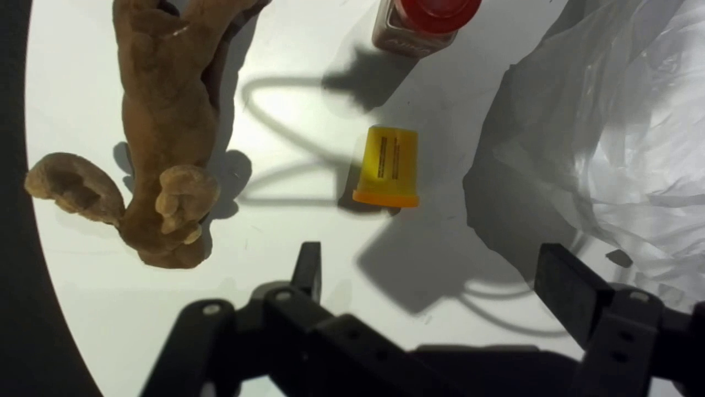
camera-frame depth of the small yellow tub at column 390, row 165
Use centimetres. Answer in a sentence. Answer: The estimated depth of the small yellow tub at column 390, row 165 from the camera is 30.1 centimetres.
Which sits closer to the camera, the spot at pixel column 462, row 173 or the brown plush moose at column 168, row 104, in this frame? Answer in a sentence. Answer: Depth-wise, of the spot at pixel column 462, row 173 and the brown plush moose at column 168, row 104, the nearer is the brown plush moose at column 168, row 104.
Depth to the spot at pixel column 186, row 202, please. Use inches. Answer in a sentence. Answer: The camera is separated from the spot at pixel column 186, row 202 by 9.9 inches.
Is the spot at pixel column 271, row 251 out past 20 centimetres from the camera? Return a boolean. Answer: True
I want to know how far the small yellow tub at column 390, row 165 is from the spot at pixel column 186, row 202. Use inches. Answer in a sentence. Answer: The direct distance between the small yellow tub at column 390, row 165 and the spot at pixel column 186, row 202 works out to 5.6 inches.
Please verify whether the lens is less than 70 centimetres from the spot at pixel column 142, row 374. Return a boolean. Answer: True
